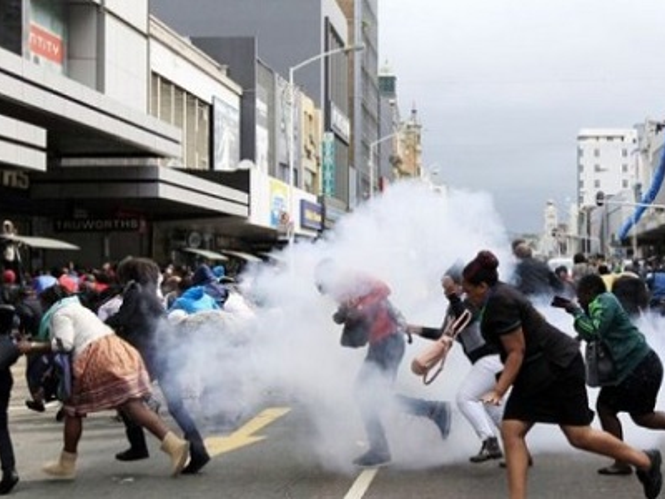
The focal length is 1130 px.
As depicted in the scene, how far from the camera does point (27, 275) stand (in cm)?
2862

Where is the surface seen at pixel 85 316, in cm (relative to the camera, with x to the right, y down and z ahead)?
(-181, 49, 829)

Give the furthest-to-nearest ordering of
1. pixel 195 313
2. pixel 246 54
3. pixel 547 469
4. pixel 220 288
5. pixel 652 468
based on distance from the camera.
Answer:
pixel 246 54, pixel 220 288, pixel 195 313, pixel 547 469, pixel 652 468

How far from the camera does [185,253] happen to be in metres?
43.2

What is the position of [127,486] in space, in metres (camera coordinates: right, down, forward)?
(-1.52, 1.75, 8.35)

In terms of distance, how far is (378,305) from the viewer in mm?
8588

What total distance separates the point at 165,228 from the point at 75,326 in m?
35.3

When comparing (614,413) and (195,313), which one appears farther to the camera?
(195,313)

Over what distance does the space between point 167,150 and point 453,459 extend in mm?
23116

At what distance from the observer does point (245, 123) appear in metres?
49.6

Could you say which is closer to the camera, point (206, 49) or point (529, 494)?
point (529, 494)

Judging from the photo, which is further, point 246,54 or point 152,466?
point 246,54

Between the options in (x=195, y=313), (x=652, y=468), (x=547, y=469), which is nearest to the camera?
(x=652, y=468)

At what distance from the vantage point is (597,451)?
6.65m

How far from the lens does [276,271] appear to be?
34.0 ft

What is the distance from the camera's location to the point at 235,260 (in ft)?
141

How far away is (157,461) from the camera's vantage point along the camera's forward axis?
30.7 feet

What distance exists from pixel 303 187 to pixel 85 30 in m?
28.6

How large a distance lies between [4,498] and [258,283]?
335cm

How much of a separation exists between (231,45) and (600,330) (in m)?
44.7

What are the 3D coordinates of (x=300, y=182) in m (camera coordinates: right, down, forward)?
(-1.66, -3.46, 57.80)

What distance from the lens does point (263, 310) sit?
10203mm

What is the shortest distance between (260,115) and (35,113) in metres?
25.8
